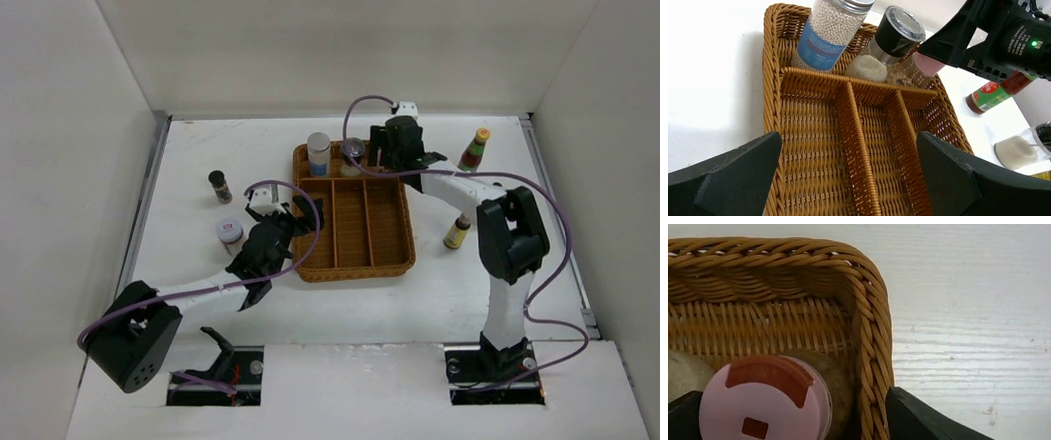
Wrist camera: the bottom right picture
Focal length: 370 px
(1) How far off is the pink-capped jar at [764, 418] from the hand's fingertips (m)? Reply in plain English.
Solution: That's about 0.018 meters.
